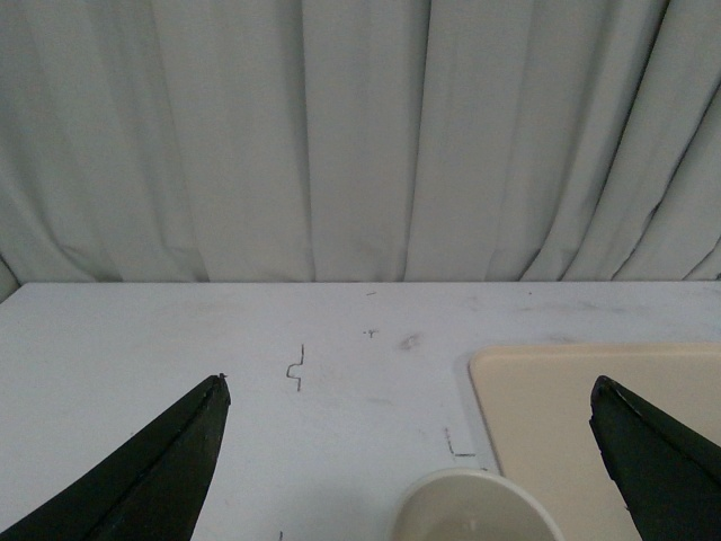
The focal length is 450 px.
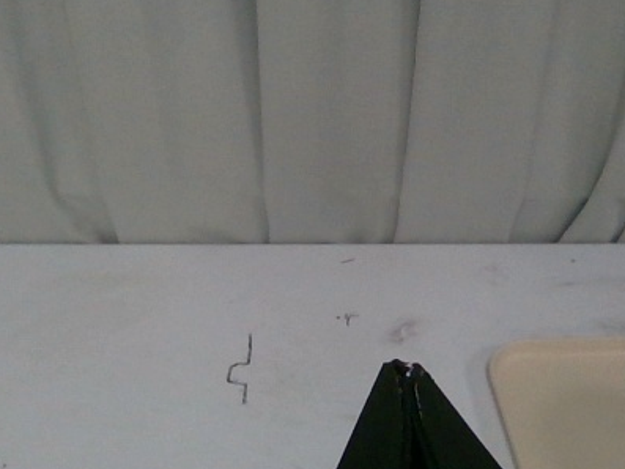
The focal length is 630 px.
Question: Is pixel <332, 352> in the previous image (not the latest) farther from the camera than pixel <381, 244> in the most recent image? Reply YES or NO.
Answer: NO

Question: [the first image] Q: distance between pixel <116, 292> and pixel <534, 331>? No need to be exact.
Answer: 53 centimeters

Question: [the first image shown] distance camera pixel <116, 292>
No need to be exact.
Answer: 59 centimeters

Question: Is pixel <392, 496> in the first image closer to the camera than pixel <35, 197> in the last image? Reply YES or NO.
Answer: YES

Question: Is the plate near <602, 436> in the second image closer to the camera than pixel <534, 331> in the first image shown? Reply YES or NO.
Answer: YES

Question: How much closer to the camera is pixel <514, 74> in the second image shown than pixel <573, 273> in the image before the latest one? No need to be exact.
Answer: 13 centimeters

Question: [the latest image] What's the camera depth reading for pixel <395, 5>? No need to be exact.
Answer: 44 centimeters

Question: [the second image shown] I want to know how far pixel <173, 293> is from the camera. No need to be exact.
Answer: 54 centimeters

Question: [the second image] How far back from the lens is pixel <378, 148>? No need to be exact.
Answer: 52 centimeters

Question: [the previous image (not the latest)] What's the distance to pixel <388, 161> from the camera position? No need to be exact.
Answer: 49 centimeters

